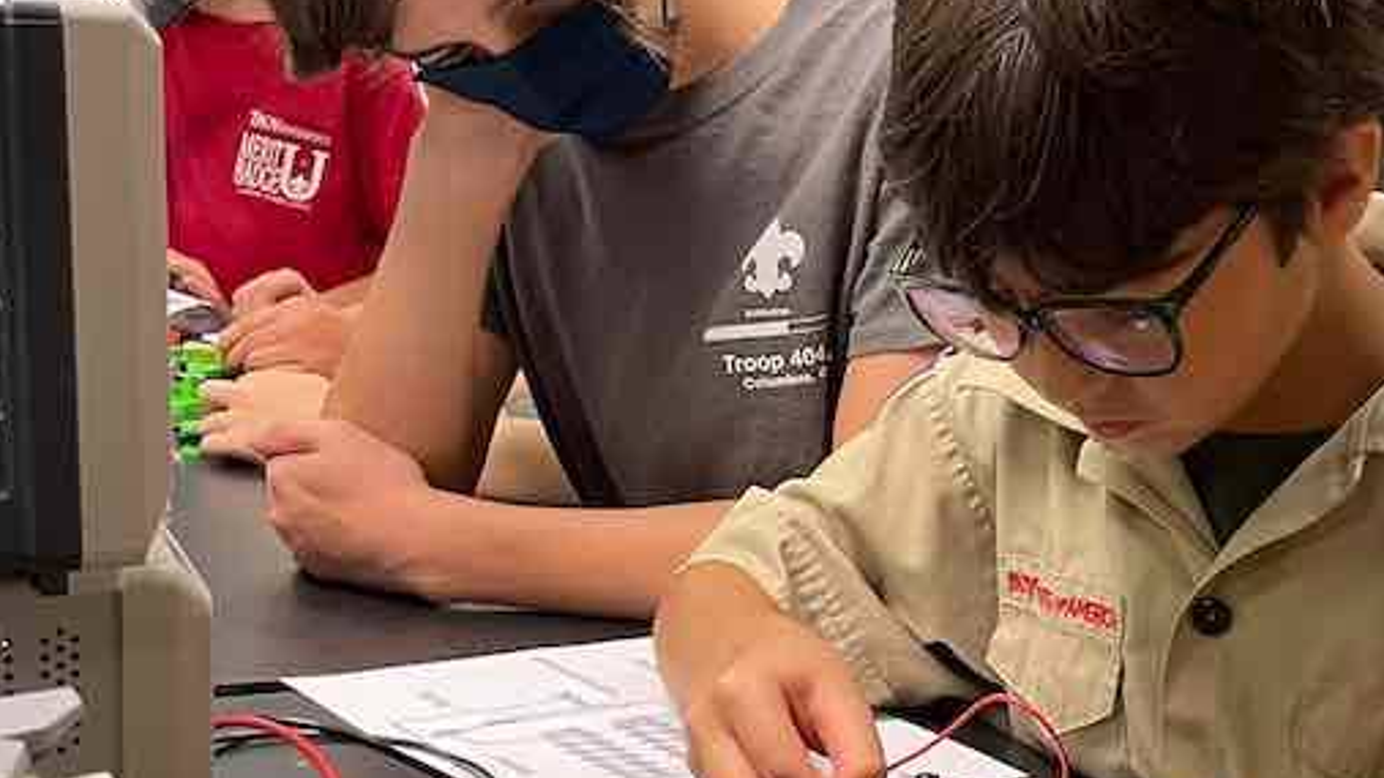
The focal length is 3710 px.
Query: When you look at this photo, can you tell me which of the two, the black eyeglasses at (1076, 320) or the printed worksheet at (580, 738), is positioned farther away from the camera that took it? Use a full sentence.
Result: Given the black eyeglasses at (1076, 320) and the printed worksheet at (580, 738), the farther one from the lens is the printed worksheet.
